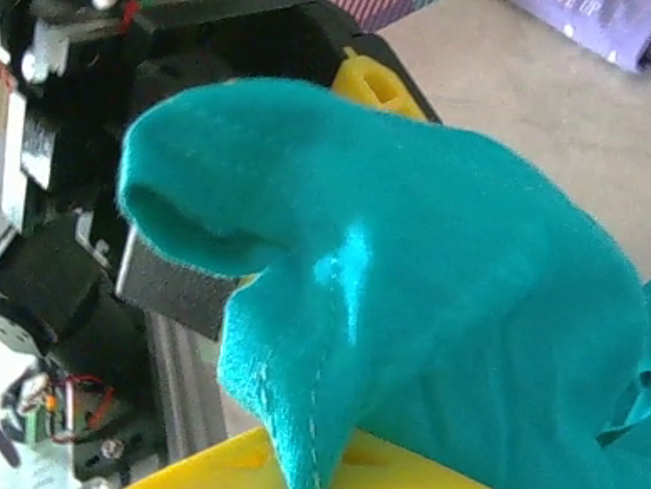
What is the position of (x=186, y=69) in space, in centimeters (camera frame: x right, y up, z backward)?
(-3.2, 4.0, -14.6)

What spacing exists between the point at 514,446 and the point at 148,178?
6.9 centimetres

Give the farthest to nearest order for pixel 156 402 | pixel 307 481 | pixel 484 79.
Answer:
pixel 484 79 > pixel 156 402 > pixel 307 481

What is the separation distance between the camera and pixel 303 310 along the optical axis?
0.082m

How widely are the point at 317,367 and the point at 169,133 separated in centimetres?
3.8

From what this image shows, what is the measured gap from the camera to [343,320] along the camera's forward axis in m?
0.080

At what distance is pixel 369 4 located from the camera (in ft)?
2.389

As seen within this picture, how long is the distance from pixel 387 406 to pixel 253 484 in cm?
2.3

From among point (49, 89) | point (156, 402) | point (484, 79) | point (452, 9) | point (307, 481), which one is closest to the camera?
point (307, 481)

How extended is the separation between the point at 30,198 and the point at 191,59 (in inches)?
2.16

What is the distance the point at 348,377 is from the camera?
77mm

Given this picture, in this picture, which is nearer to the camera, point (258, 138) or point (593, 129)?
point (258, 138)

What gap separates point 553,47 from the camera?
0.566 meters

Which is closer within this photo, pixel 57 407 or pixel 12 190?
pixel 12 190

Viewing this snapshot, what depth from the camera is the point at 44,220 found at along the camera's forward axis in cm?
16.9

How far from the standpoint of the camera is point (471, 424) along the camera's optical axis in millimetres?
98

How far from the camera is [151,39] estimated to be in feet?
0.463

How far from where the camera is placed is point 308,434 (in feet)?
0.238

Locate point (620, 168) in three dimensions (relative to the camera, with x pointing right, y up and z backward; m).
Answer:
(0.204, 0.053, -0.462)

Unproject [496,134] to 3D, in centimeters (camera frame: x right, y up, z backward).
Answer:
(13.5, 8.8, -52.6)

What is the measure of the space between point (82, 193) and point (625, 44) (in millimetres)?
459

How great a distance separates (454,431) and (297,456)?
3.2 centimetres

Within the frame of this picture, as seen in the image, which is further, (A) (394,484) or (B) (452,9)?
(B) (452,9)
